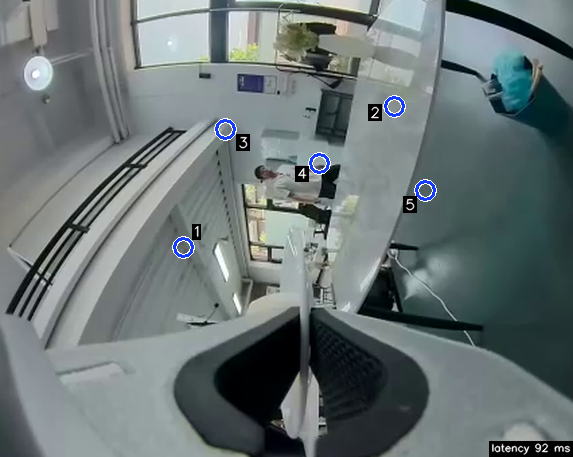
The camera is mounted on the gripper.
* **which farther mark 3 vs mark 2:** Mark 3.
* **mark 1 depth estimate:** 3.23 m.
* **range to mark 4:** 3.47 m.
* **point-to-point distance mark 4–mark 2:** 3.16 m.
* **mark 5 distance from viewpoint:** 1.24 m.
